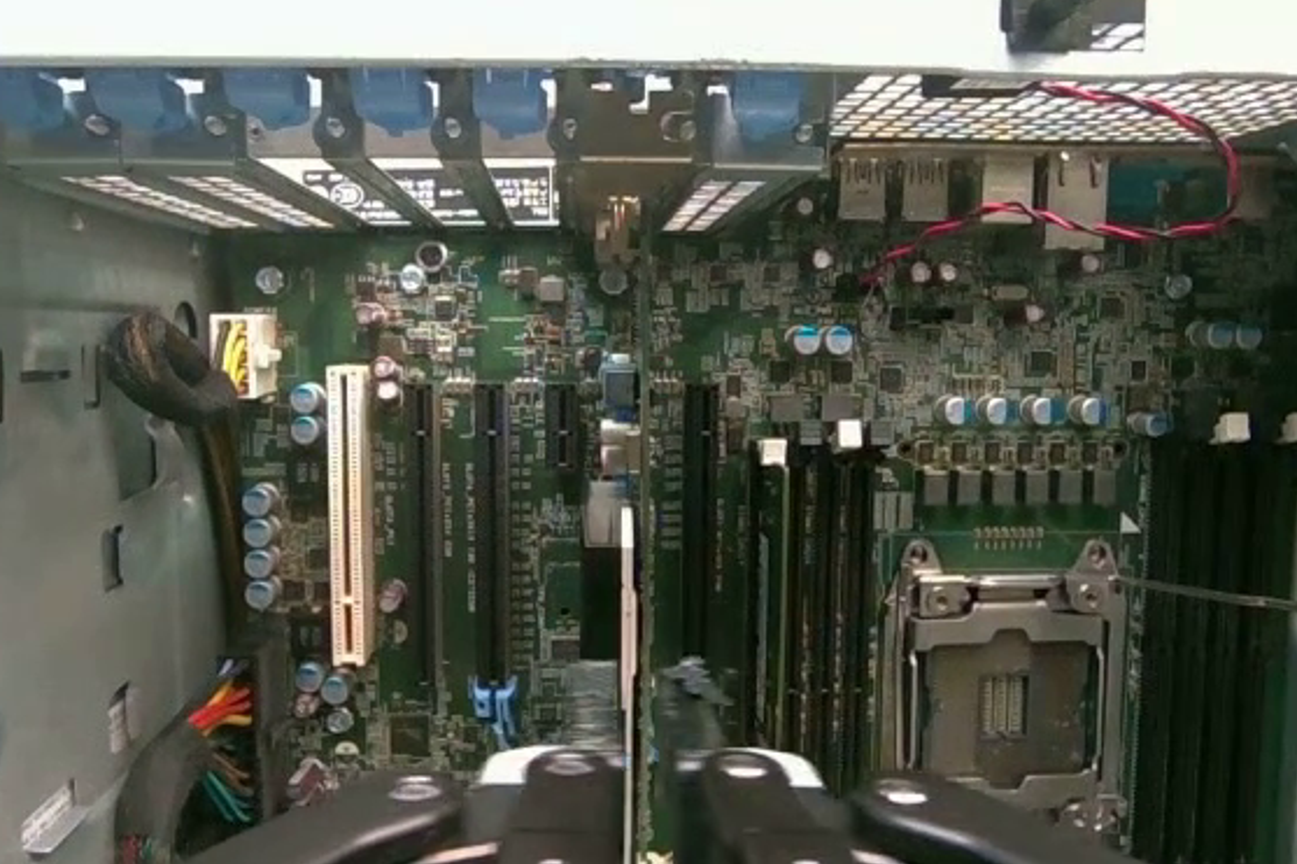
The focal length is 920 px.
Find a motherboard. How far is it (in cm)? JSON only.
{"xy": [548, 473], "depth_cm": 27.4}
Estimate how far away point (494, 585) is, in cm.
27.3
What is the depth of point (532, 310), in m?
0.270
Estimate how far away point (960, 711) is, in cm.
28.0
